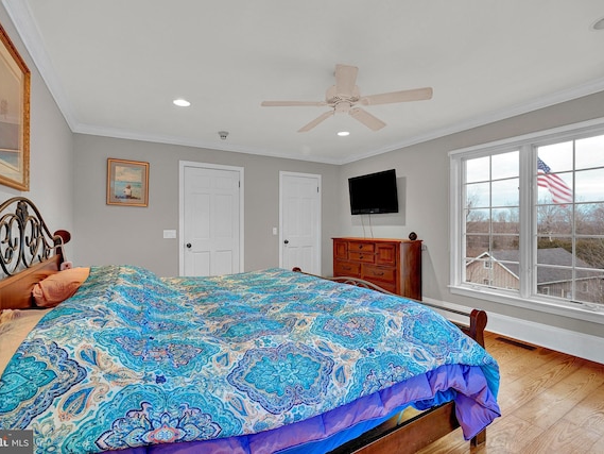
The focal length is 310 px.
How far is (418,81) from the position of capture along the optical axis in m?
2.72

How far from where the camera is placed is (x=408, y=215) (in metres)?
4.65

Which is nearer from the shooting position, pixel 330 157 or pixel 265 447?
pixel 265 447

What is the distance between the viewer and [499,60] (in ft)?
7.86

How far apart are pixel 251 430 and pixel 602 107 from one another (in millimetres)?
3773

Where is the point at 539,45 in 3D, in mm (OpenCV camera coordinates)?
(1665, -1272, 2205)

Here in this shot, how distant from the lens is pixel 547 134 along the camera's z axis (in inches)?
124

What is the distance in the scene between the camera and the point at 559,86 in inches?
113

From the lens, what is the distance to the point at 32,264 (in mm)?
2002

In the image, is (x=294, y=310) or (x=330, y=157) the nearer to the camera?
(x=294, y=310)

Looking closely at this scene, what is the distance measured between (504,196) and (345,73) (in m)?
2.58

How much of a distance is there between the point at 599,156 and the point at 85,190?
5601mm

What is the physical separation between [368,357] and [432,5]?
6.45 feet

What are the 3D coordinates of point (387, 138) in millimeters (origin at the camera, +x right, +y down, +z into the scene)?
(1244, -1278, 4543)

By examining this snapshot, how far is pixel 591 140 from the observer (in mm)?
2977

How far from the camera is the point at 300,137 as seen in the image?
4430 millimetres

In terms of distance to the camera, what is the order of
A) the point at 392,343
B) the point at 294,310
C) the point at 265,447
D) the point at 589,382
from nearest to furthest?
1. the point at 265,447
2. the point at 392,343
3. the point at 294,310
4. the point at 589,382

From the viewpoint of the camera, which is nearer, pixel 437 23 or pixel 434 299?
pixel 437 23

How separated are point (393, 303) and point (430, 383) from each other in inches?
17.0

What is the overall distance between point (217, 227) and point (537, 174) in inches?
161

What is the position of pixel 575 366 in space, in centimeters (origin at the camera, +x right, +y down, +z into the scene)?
(242, 123, 278)

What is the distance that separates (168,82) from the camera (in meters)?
2.76

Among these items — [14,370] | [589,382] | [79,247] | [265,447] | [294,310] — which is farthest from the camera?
[79,247]
